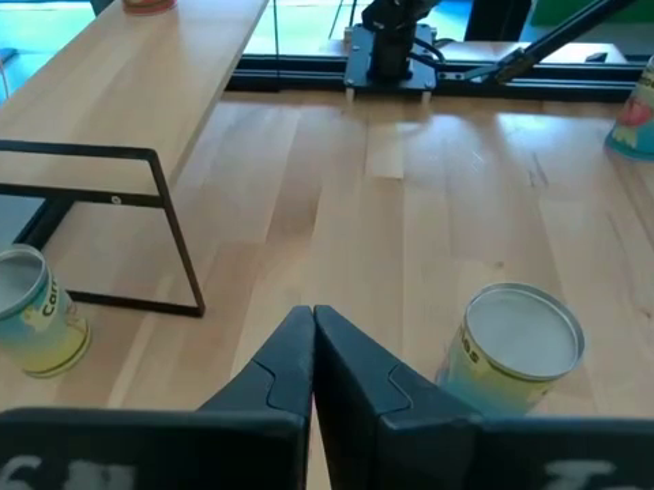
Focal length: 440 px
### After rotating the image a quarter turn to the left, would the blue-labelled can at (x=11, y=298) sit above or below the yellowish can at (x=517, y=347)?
below

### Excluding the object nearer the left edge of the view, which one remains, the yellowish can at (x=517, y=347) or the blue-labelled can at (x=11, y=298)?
the yellowish can

